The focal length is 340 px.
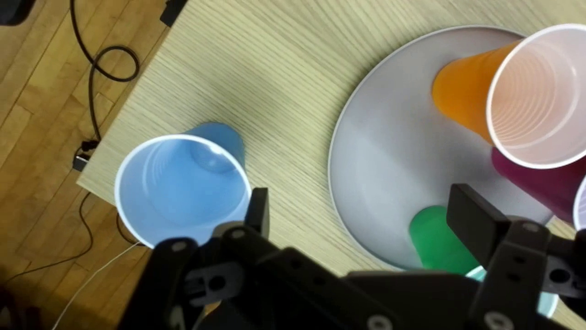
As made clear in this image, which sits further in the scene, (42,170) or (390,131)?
(42,170)

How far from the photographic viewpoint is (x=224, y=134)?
0.944 feet

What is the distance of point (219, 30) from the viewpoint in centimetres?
30.7

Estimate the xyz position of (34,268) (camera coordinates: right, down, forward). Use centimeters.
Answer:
(-94.1, 37.4, 121.4)

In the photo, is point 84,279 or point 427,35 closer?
point 427,35

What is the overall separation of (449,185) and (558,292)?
0.25 metres

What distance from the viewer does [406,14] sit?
308 mm

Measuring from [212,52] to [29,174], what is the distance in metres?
1.12

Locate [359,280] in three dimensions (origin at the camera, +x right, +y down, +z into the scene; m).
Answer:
(0.018, 0.033, 0.096)

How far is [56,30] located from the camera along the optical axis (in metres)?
0.96

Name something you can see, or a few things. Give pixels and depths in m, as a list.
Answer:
- round grey plate (388, 137): 0.340 m
- orange cup (465, 91): 0.254 m

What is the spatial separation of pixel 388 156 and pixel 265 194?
0.743 ft

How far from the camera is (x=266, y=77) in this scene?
0.32 meters

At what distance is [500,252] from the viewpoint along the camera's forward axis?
0.316 ft

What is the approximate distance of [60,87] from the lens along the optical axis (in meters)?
1.02

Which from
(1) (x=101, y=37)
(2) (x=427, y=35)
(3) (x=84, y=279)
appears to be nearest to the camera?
(2) (x=427, y=35)

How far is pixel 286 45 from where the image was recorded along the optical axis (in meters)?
0.31

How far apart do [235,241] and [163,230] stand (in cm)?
15.6
